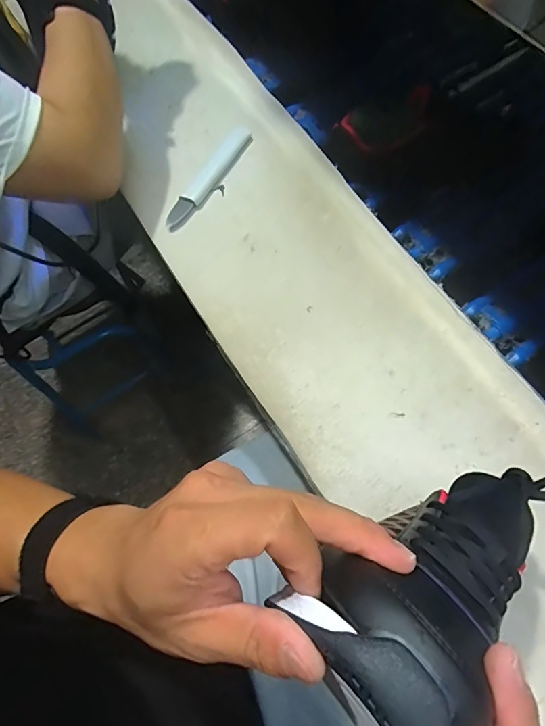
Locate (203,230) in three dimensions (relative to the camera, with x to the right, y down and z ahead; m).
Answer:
(-0.083, -0.159, 0.531)

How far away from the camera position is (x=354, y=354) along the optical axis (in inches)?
18.40

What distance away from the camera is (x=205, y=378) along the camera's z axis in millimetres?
1260

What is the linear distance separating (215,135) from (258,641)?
58.1cm

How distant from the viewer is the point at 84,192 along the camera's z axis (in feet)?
1.552

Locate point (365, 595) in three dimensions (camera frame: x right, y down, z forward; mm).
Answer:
(40, 101, 192)

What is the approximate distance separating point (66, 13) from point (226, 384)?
3.090ft

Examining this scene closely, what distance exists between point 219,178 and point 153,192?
8.4cm

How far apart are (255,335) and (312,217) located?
0.167 metres

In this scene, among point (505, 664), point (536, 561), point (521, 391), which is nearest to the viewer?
point (505, 664)

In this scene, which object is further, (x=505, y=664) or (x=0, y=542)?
(x=0, y=542)

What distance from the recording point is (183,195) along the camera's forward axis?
21.16 inches

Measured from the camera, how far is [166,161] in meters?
0.571

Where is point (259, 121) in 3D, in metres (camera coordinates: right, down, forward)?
(-0.017, -0.318, 0.582)

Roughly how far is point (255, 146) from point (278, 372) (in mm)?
313

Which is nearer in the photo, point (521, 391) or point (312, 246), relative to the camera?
point (521, 391)

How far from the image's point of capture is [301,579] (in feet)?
0.609

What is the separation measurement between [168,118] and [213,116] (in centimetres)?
6.1

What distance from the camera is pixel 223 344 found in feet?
1.556

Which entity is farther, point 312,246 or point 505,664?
point 312,246

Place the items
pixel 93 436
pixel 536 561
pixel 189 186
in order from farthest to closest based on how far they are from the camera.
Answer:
1. pixel 93 436
2. pixel 189 186
3. pixel 536 561

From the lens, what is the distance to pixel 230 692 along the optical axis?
0.362 metres

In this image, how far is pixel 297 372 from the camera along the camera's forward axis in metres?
0.464
